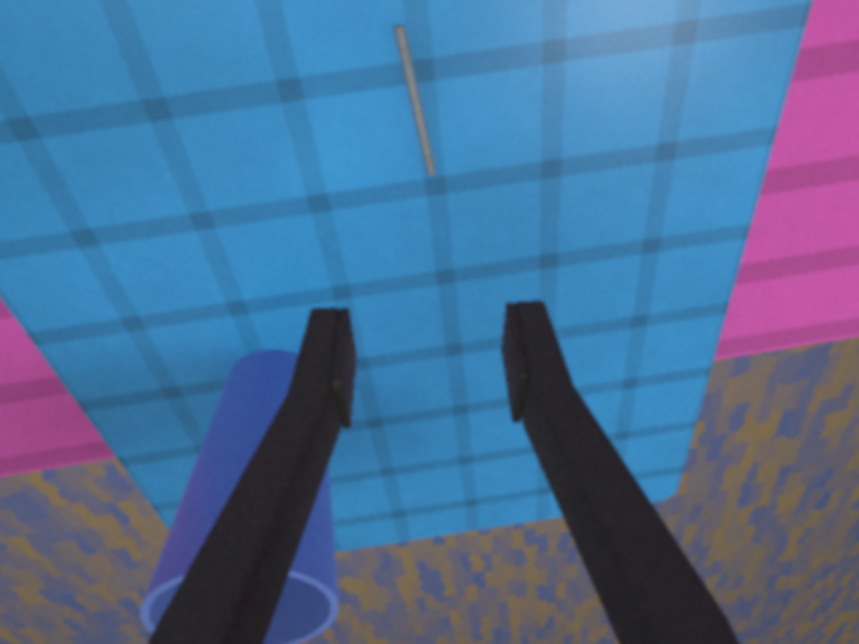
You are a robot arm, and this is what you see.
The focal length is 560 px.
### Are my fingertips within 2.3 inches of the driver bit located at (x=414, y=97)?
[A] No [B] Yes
[A] No

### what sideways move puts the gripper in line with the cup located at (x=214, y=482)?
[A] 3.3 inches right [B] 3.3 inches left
[B] 3.3 inches left

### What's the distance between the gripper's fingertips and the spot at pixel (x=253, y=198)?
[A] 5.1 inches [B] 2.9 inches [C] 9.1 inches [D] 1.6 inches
[A] 5.1 inches

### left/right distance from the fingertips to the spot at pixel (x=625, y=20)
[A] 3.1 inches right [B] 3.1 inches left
[A] 3.1 inches right

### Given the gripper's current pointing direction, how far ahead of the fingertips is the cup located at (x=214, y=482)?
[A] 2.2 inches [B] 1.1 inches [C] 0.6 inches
[C] 0.6 inches

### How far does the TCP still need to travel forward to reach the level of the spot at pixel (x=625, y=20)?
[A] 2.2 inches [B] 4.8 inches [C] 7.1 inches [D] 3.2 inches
[B] 4.8 inches

